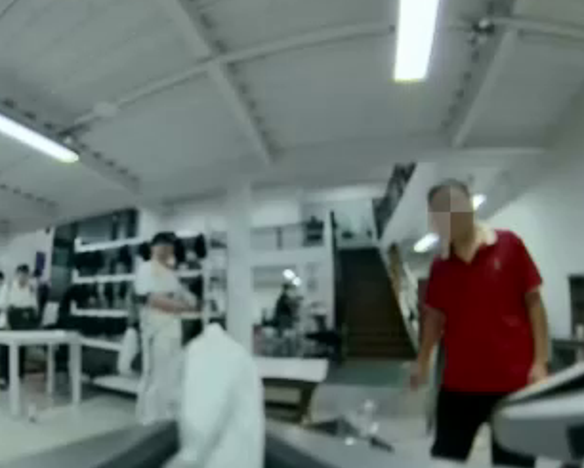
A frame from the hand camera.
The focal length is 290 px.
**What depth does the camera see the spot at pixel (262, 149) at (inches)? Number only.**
116.6

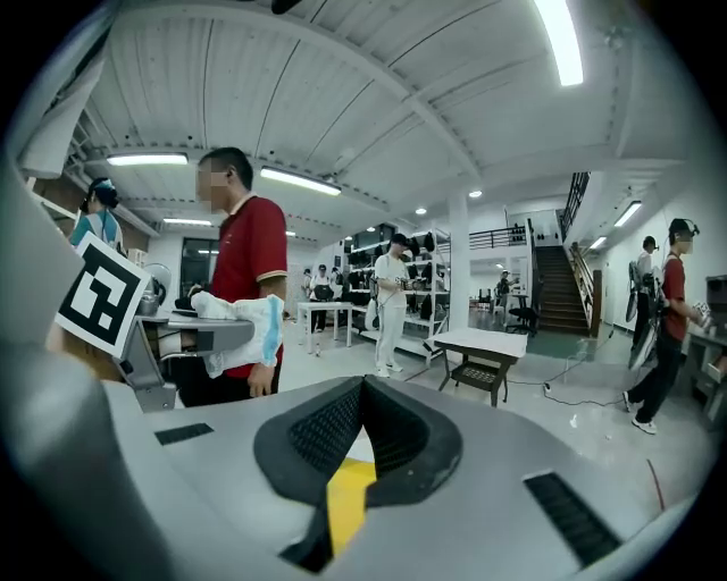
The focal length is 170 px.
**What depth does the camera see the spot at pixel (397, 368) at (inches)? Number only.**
79.6

